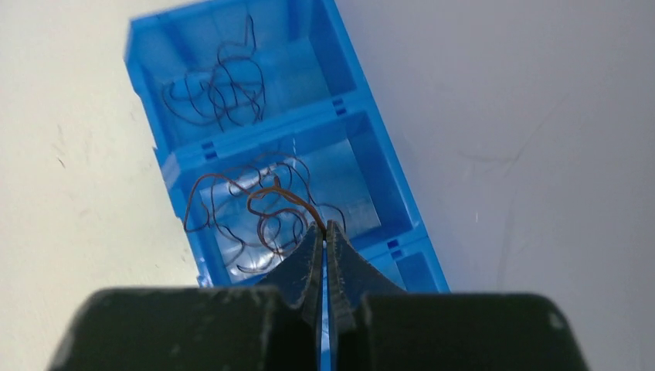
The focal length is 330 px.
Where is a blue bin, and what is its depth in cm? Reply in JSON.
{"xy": [237, 63], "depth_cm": 44.4}
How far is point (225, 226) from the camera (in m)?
0.416
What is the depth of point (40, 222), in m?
0.401
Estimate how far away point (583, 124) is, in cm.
13.3
